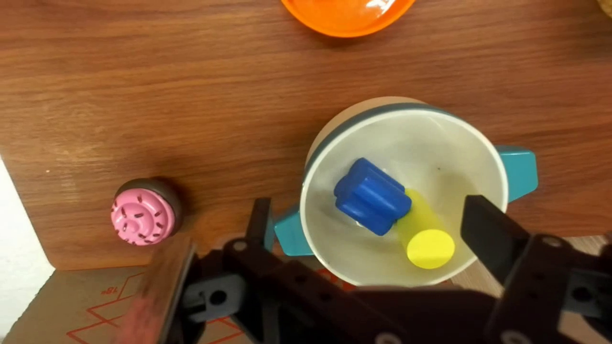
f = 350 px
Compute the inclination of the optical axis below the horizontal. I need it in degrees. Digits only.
67
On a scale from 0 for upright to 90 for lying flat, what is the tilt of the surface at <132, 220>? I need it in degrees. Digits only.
71
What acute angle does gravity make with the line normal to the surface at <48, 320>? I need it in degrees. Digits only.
80
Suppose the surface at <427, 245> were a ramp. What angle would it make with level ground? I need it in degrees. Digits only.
13
